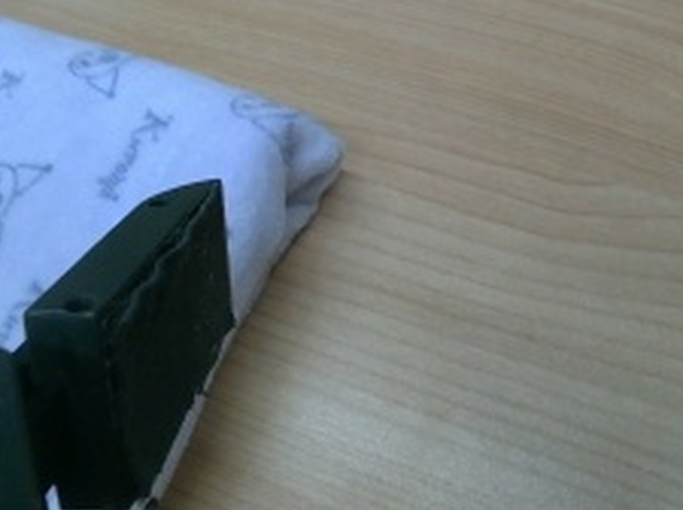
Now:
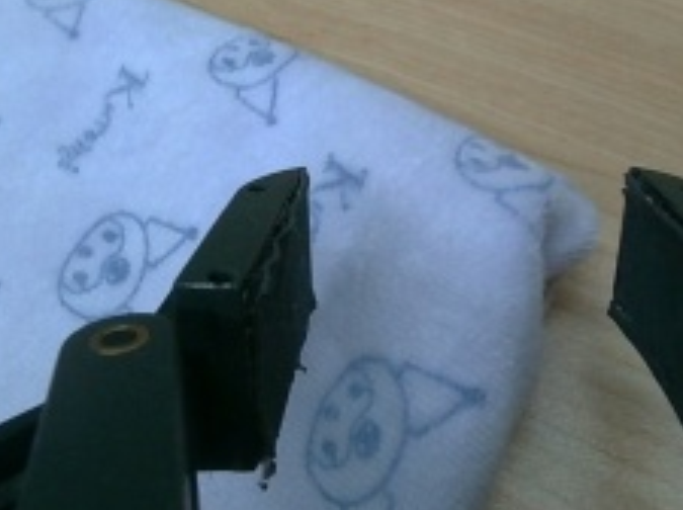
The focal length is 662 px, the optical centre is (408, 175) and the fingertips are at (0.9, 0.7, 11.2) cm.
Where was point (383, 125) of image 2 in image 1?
[187, 90]
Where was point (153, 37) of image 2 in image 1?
[29, 51]
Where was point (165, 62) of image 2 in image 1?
[37, 66]
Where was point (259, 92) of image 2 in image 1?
[104, 79]
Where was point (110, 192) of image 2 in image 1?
out of view
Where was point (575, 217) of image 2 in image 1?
[317, 140]
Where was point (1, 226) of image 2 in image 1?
out of view
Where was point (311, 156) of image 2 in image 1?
[135, 113]
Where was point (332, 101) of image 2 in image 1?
[154, 80]
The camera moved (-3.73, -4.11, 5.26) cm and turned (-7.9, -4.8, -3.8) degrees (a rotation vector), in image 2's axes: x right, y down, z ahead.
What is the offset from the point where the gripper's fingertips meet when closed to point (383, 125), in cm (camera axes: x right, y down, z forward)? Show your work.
Match in image 1: (187, 90)
Lens distortion: small
Without the rotation = (187, 90) rotated by (7.9, 4.8, 3.8) degrees = (251, -15)
Disparity in y = -15 − 125 = -140 px
Pixels from centre = -15 − 175 = -190 px
Depth = (focal length × move down − pixels from centre × move ahead) / disparity = (662 × (-4.11) − (-190) × 5.26) / (-140) = (-2720.82 − (-999.4)) / (-140) = -1721.42 / (-140) = 12.3 cm
Right of the camera = (x − centre x) × depth / focal length = (383 − 408) × 12.3 / 662 = -0.5 cm
Down from the camera = (y − centre y) × depth / focal length = (125 − 175) × 12.3 / 662 = -0.9 cm
From the fingertips = (right, down, depth) − fingertips = (-0.5, -0.9, 12.3) − (0.9, 0.7, 11.2) = (-1.4, -1.6, 1.1) cm
Is that point where the fingertips would close? no
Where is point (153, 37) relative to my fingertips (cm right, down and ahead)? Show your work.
Match in image 1: (29, 51)
Lens distortion: small
Without the rotation = (29, 51) rotated by (7.9, 4.8, 3.8) degrees = (99, -62)
Disparity in y = -62 − 37 = -99 px
Pixels from centre = -62 − 175 = -237 px
Depth = (focal length × move down − pixels from centre × move ahead) / disparity = (662 × (-4.11) − (-237) × 5.26) / (-99) = (-2720.82 − (-1246.62)) / (-99) = -1474.2 / (-99) = 14.9 cm
Right of the camera = (x − centre x) × depth / focal length = (153 − 408) × 14.9 / 662 = -5.7 cm
Down from the camera = (y − centre y) × depth / focal length = (37 − 175) × 14.9 / 662 = -3.1 cm
From the fingertips = (right, down, depth) − fingertips = (-5.7, -3.1, 14.9) − (0.9, 0.7, 11.2) = (-6.6, -3.8, 3.7) cm
Is that point where the fingertips would close? no
